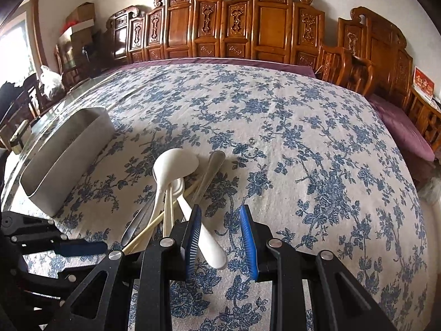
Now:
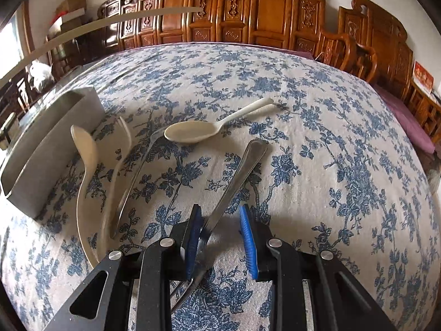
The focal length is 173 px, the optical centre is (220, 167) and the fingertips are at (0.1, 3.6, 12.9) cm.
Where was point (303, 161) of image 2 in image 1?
[277, 176]
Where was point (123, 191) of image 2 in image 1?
[129, 197]
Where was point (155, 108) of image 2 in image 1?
[157, 129]
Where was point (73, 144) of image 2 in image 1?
[88, 157]
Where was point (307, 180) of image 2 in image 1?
[277, 193]
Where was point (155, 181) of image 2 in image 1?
[155, 190]
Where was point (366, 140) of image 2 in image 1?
[346, 155]
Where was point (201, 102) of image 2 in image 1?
[196, 124]
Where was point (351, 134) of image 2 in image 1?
[331, 150]
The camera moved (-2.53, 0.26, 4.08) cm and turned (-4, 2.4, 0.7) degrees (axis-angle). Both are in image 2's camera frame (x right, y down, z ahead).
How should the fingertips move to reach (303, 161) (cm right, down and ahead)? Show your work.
Match in image 1: (277, 176)
Lens distortion: too large to triangulate
Depth: about 16.1 cm
Right of the camera: about 8.5 cm
Down from the camera: about -0.7 cm
Offset = (right, down, depth) - fingertips = (8.5, -0.7, 16.1) - (0.1, 3.6, 12.9) = (8.4, -4.3, 3.2) cm
Between the fingers? no
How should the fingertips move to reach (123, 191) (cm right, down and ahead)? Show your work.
Match in image 1: (129, 197)
Lens distortion: too large to triangulate
Depth: about 14.1 cm
Right of the camera: about -9.1 cm
Down from the camera: about 2.2 cm
Offset = (right, down, depth) - fingertips = (-9.1, 2.2, 14.1) - (0.1, 3.6, 12.9) = (-9.2, -1.4, 1.2) cm
Between the fingers? no
